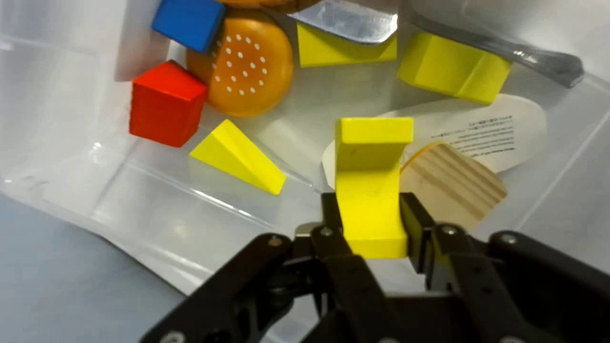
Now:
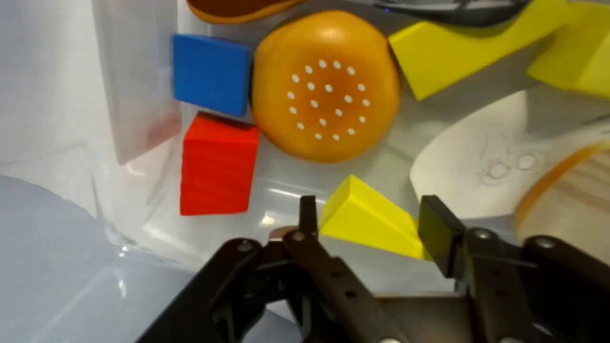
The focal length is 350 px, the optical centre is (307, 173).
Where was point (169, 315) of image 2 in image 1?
on the gripper
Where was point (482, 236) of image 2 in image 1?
on the gripper
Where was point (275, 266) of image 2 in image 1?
on the gripper
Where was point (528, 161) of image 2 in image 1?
hidden
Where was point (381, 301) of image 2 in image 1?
on the gripper
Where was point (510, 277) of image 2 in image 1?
on the gripper
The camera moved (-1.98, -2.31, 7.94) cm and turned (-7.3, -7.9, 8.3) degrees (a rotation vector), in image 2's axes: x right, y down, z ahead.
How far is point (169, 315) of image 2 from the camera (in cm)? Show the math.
In image 1: it moves with the camera, so can't triangulate
Depth by eye ≈ 8.7 cm
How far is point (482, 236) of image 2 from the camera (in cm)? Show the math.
In image 1: it moves with the camera, so can't triangulate
Depth by eye ≈ 12.2 cm
